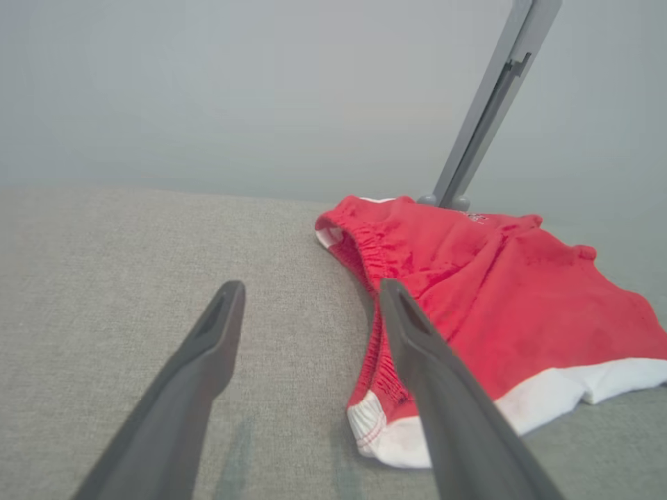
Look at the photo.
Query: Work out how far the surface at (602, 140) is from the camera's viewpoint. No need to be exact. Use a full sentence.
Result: The range from the camera to the surface at (602, 140) is 0.63 metres.
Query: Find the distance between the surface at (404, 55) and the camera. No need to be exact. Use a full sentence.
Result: The camera is separated from the surface at (404, 55) by 0.49 metres.
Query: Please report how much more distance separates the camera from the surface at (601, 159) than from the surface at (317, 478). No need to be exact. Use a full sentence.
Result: From the camera, the surface at (601, 159) is more distant than the surface at (317, 478) by 0.50 metres.
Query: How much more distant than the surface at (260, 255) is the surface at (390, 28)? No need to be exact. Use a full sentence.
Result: Relative to the surface at (260, 255), the surface at (390, 28) is further back by 0.20 metres.
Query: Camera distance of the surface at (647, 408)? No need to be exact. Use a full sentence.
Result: The distance from the camera to the surface at (647, 408) comes out to 0.22 metres.
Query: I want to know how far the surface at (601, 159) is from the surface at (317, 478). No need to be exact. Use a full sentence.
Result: The Euclidean distance from the surface at (601, 159) to the surface at (317, 478) measures 0.77 metres.
